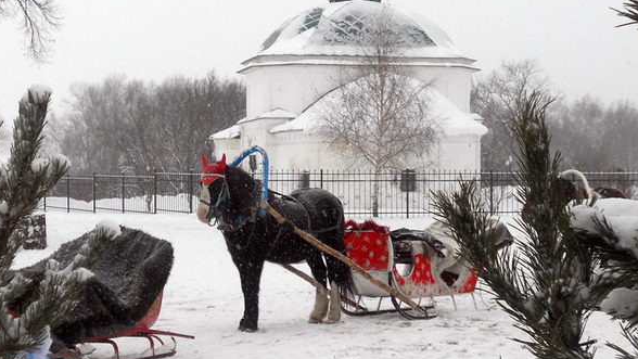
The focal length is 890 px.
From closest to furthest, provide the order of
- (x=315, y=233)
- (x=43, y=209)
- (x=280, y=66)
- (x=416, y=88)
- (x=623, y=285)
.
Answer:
(x=623, y=285), (x=315, y=233), (x=43, y=209), (x=416, y=88), (x=280, y=66)

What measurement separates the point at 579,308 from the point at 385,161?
34.1 m

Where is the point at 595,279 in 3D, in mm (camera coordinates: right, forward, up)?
(543, 1795, -195)

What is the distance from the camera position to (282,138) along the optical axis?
44.5 m

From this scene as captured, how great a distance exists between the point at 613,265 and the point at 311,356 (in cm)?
675

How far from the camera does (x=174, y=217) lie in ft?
87.8

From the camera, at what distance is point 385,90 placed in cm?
3741

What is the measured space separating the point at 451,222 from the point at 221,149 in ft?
174

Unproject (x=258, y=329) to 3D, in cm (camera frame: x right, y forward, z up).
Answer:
(-66, 973, -163)

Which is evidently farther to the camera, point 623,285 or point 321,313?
point 321,313

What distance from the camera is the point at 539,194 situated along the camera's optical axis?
1.82 meters

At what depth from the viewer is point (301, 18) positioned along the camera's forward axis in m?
50.6

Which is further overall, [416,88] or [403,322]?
[416,88]

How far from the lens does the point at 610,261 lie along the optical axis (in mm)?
1702

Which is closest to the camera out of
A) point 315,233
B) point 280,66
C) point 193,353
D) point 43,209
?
point 193,353

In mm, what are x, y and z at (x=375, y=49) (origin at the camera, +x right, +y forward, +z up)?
(2520, 39400, 5795)

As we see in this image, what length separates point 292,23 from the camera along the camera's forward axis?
50.8m

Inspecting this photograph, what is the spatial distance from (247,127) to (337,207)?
3875 centimetres

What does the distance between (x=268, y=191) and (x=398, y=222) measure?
56.0ft

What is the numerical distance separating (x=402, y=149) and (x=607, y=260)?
34.3 meters

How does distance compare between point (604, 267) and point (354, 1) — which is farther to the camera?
point (354, 1)

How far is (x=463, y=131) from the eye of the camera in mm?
42207

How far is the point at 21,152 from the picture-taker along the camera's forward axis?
6.92 ft
